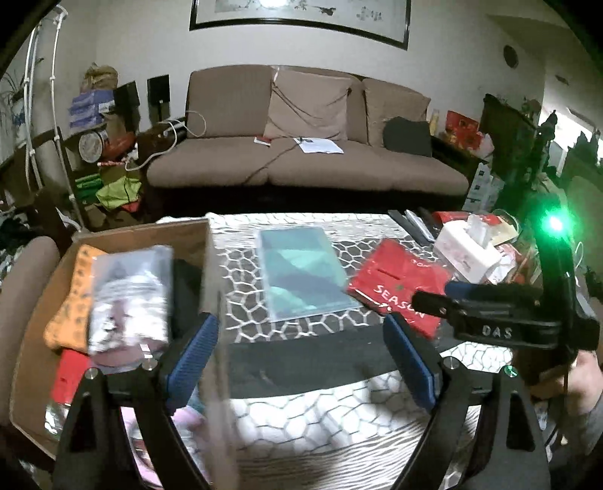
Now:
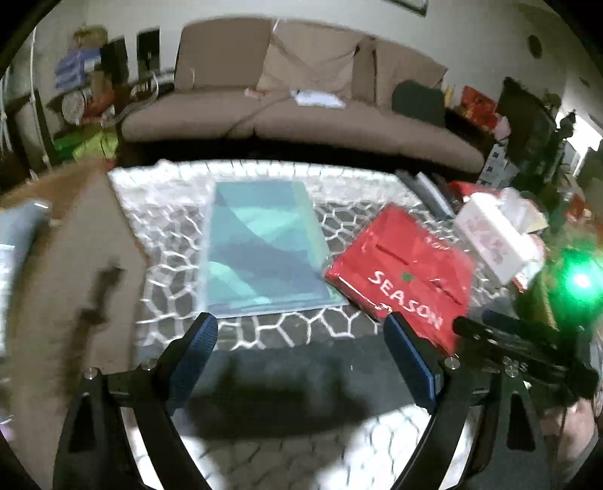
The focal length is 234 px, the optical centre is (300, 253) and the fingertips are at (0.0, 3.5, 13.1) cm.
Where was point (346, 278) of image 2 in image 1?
[360, 290]
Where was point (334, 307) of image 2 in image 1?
[354, 308]
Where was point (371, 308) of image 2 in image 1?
[377, 307]
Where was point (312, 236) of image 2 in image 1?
[334, 266]
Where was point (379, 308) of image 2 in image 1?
[381, 306]
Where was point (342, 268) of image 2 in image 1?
[357, 284]
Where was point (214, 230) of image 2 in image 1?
[268, 266]
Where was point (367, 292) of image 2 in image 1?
[374, 298]
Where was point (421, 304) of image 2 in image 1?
[410, 303]
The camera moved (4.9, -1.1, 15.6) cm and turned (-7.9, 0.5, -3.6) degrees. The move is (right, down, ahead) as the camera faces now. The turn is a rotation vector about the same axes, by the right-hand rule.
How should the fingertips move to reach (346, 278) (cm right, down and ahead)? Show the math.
Same point in image 1: (360, 290)
Lens distortion: too large to triangulate
Depth ≈ 25.7 cm
Right of the camera ≈ 5.2 cm
Down from the camera ≈ 2.8 cm
Offset = (right, down, depth) − fingertips = (5.2, 2.8, 25.7) − (0.0, 3.5, 13.1) = (5.2, -0.7, 12.6) cm
Between the fingers? no
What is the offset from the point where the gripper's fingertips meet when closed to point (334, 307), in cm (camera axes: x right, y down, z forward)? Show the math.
Same point in image 1: (354, 308)
Lens distortion: too large to triangulate
Depth ≈ 25.4 cm
Right of the camera ≈ 3.8 cm
Down from the camera ≈ 6.0 cm
Offset = (right, down, depth) − fingertips = (3.8, 6.0, 25.4) − (0.0, 3.5, 13.1) = (3.8, 2.5, 12.3) cm
Between the fingers? no
